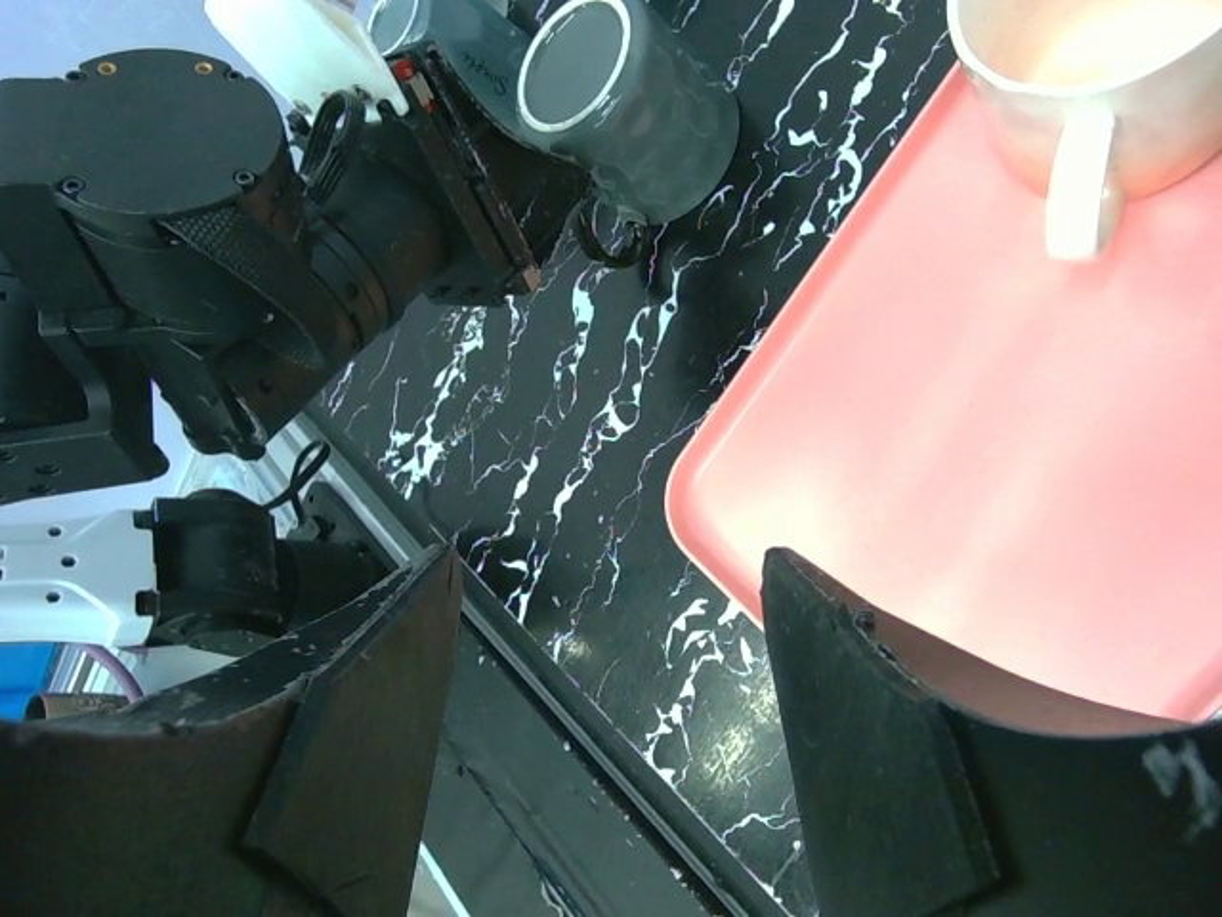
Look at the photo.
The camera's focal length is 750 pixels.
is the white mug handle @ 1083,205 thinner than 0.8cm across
No.

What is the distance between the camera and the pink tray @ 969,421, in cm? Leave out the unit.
30.3

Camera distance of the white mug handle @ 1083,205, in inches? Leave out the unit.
8.7

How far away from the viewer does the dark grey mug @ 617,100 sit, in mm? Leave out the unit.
338

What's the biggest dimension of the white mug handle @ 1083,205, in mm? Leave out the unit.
45

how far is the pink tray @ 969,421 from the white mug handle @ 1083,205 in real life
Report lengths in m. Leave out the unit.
0.101

